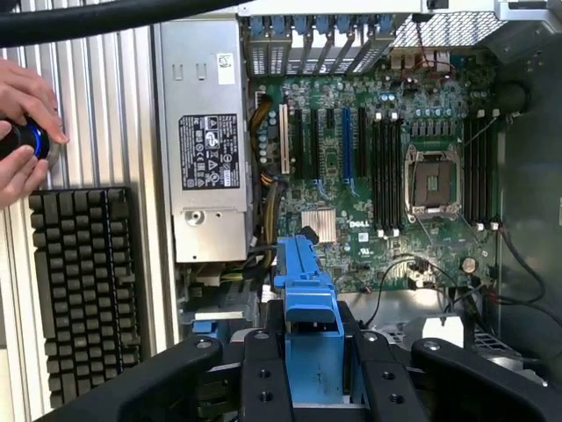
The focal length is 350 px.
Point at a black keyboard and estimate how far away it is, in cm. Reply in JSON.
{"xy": [86, 280], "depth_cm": 44.2}
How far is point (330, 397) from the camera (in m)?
0.116
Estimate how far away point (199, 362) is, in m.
0.094
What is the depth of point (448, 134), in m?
0.458
